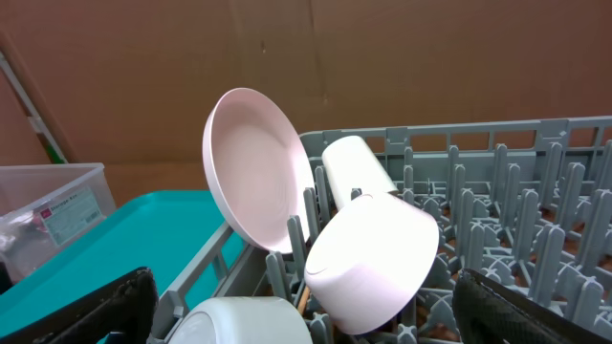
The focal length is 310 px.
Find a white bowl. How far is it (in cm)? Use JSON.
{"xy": [375, 247], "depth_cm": 20.8}
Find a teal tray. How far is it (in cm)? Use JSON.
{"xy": [154, 234], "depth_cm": 47.9}
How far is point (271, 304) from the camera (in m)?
0.188
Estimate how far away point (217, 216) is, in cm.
49.9
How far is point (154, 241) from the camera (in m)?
0.463
